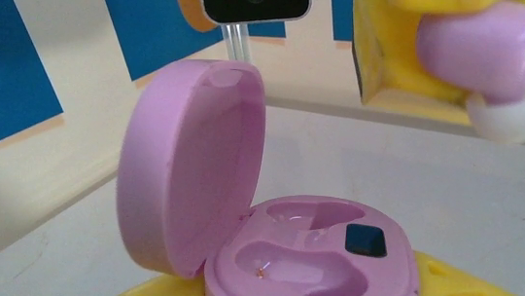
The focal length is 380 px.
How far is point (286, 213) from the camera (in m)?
0.100
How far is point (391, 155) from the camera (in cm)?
61.1
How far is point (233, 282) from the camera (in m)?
0.062
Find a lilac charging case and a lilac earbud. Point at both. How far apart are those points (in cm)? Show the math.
Lilac charging case: at (311, 277), depth ≈ 7.1 cm
Lilac earbud: at (493, 53), depth ≈ 5.8 cm
Difference across the image ≈ 4.8 cm
Depth difference = 7.1 − 5.8 = 1.3 cm
Distance = √(difference across the image² + depth difference²) = √(4.8² + 1.3²) = 5.0 cm
